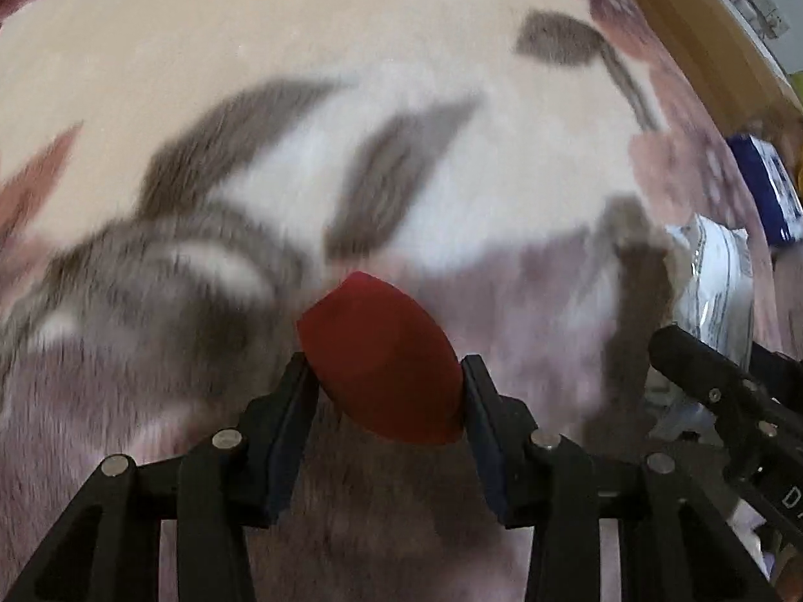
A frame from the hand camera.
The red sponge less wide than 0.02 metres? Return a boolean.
False
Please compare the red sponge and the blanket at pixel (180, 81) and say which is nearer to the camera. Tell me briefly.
The red sponge is nearer.
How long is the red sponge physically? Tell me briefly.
around 0.054 metres
